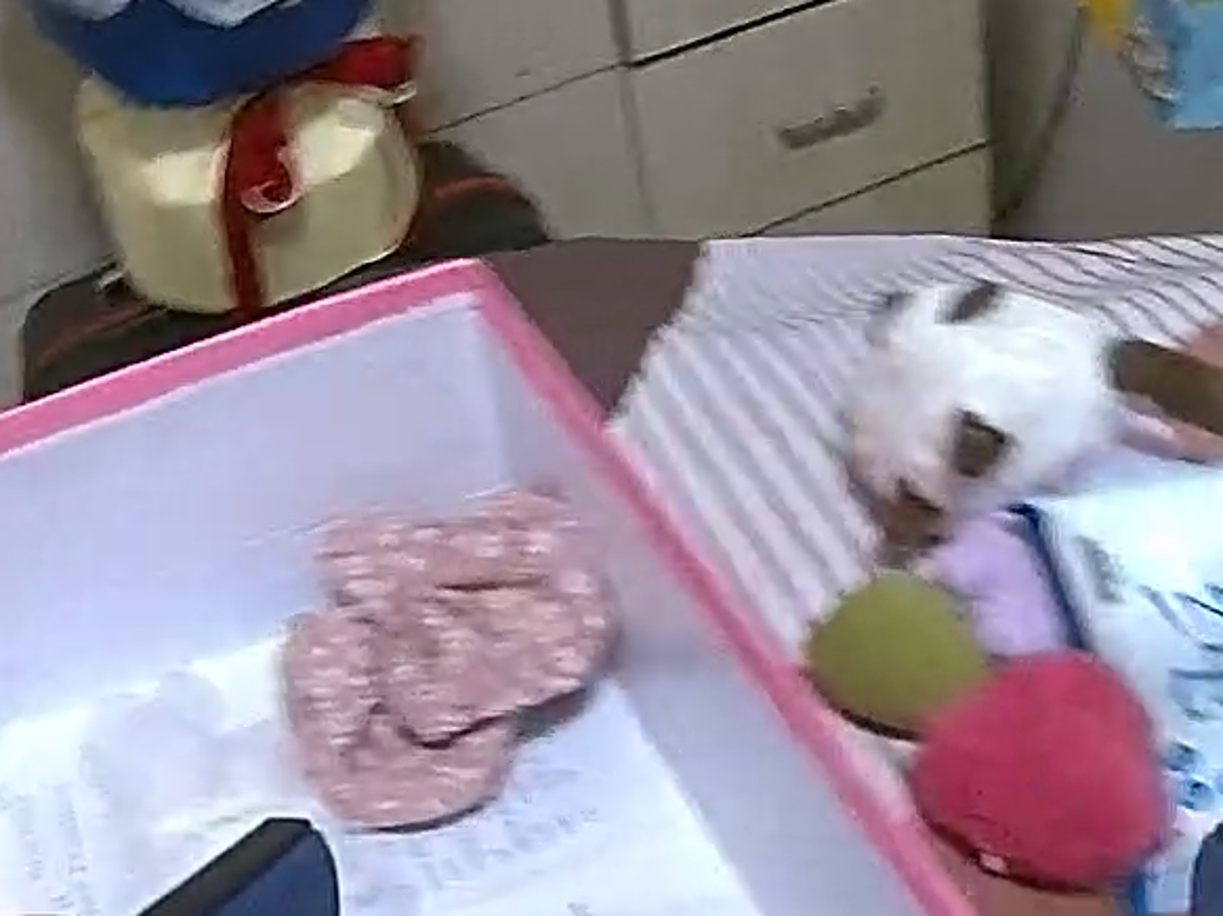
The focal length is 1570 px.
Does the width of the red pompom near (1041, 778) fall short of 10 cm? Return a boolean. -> True
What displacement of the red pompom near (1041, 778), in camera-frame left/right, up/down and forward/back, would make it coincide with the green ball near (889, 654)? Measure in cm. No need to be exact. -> left by 3 / up by 3 / forward by 5
